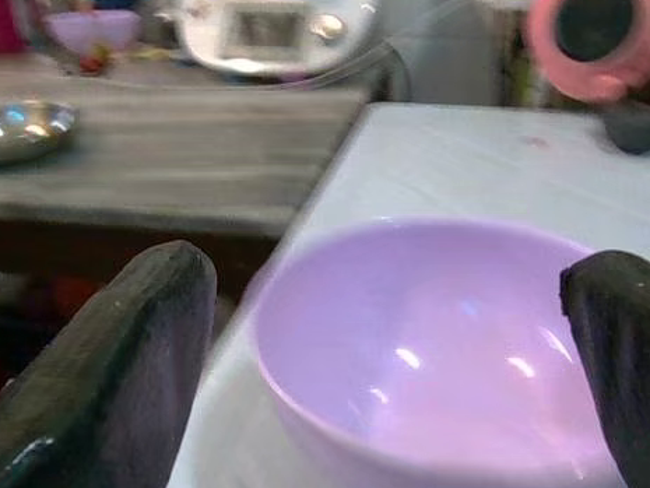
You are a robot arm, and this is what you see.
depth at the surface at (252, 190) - 46cm.
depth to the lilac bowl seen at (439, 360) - 25cm.
